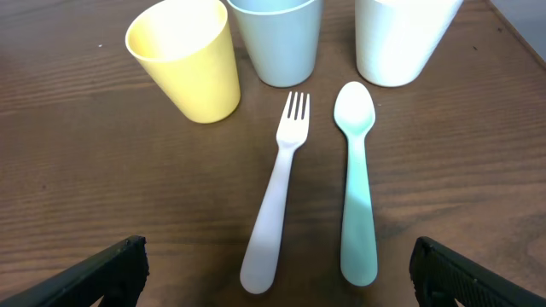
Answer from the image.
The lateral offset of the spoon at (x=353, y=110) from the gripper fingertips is seven centimetres right.
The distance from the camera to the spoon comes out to twenty-four centimetres.
